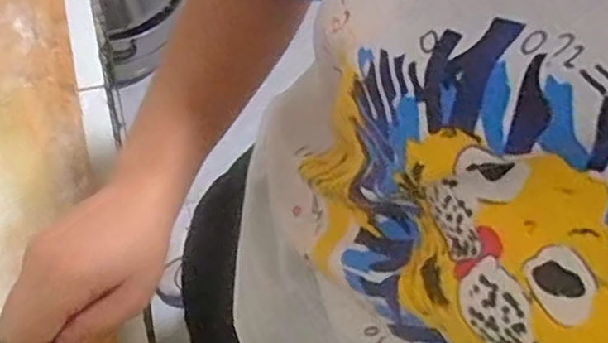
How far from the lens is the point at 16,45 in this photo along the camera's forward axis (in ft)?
2.269

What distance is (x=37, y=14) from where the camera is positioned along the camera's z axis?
2.361ft

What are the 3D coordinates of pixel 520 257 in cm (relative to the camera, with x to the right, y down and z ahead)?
(7.0, 2.9, 25.2)

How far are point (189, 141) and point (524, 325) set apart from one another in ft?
0.655

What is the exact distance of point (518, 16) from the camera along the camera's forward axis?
9.44 inches

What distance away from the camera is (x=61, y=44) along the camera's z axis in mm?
709

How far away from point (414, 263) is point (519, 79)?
0.104 m

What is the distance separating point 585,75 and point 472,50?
0.128 feet

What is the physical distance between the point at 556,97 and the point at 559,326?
0.076 meters

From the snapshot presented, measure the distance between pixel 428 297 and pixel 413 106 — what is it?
0.082m

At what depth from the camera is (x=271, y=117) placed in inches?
20.17

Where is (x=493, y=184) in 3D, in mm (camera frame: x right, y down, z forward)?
(65, 4, 262)

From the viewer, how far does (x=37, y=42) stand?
0.700 m

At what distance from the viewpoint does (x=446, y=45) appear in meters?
0.254

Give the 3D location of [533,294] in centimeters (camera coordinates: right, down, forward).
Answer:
(7.3, 4.1, 25.0)

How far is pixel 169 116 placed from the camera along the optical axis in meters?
0.375

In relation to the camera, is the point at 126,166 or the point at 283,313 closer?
the point at 126,166

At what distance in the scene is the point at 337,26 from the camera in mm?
311

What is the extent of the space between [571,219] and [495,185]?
0.093 ft
